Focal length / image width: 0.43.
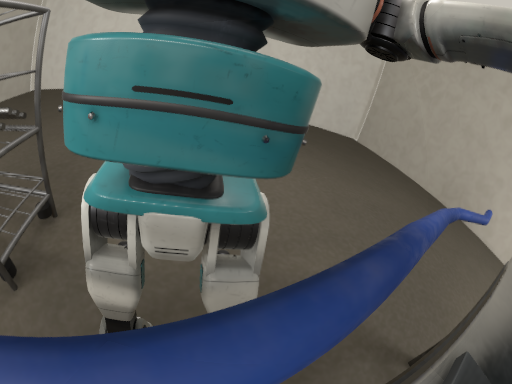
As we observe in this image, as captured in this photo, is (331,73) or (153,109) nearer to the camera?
(153,109)

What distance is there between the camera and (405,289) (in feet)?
4.525

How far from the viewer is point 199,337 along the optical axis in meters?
0.069

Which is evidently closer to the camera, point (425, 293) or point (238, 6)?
point (238, 6)

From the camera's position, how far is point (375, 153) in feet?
21.855

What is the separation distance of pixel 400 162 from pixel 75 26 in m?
10.847

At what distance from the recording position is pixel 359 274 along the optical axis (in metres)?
0.126

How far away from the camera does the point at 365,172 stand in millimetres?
3986

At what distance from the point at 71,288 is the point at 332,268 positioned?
1231mm

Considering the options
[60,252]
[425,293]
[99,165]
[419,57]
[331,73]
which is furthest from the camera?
[331,73]

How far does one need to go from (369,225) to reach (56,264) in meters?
2.687

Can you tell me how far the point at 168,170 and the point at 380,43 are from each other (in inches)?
13.68

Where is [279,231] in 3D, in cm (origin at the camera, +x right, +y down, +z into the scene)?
(18.2, 30.5, 167.1)

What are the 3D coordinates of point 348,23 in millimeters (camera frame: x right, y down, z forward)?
(81, -148, 140)

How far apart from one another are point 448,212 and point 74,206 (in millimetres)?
1974

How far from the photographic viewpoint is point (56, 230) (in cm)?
97.5

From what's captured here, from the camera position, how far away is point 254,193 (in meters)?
0.390

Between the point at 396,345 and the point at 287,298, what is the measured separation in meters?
1.481

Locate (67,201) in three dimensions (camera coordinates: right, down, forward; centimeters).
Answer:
(-140.4, 7.1, 121.1)

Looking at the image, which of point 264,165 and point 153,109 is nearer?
point 153,109

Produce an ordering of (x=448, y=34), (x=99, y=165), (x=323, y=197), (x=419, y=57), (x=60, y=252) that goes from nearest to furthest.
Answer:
(x=448, y=34), (x=419, y=57), (x=60, y=252), (x=99, y=165), (x=323, y=197)

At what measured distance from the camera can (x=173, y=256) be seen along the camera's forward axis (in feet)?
1.292

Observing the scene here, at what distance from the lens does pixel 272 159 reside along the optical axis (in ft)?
0.684
